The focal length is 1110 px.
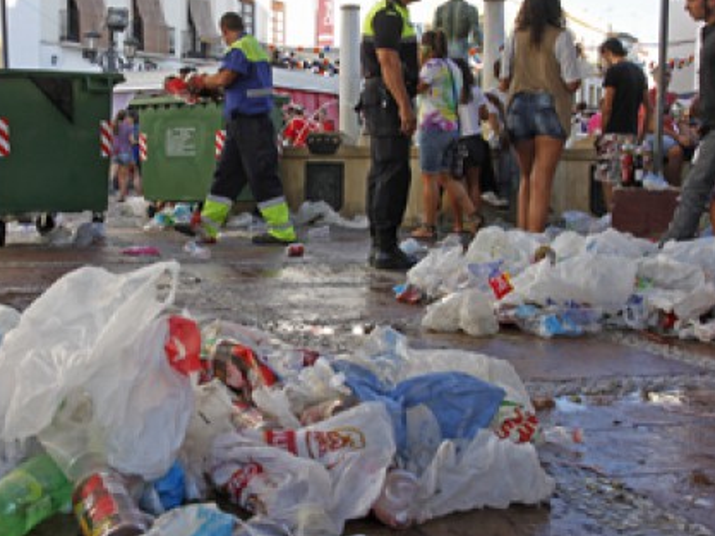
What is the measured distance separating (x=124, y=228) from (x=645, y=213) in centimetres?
495

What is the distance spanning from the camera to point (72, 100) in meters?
8.47

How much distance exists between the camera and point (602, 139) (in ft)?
32.6

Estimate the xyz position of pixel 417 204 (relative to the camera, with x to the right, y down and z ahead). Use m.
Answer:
(0.57, -0.61, 10.71)

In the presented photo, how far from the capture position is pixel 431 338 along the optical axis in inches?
166

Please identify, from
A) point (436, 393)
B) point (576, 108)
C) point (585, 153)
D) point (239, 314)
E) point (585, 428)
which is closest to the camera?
point (436, 393)

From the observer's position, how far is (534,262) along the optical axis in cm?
507

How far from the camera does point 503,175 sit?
1057 cm

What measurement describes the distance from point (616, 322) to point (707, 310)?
1.16 feet

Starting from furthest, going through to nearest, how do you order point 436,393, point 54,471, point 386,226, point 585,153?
point 585,153, point 386,226, point 436,393, point 54,471

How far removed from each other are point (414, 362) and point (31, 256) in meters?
5.38

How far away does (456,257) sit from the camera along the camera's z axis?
529 cm

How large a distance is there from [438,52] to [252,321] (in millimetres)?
4629

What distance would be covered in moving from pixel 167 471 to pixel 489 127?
857 cm

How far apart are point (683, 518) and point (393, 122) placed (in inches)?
172

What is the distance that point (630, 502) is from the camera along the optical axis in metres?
2.24

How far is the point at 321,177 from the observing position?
37.6 ft

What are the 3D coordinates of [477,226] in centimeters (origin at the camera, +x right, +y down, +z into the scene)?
(98, -34, 921)

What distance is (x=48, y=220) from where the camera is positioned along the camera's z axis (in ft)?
30.0

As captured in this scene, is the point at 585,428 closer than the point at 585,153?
Yes

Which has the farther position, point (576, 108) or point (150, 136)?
point (576, 108)

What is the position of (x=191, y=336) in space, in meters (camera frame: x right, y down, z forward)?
(-0.32, 0.13, 2.15)
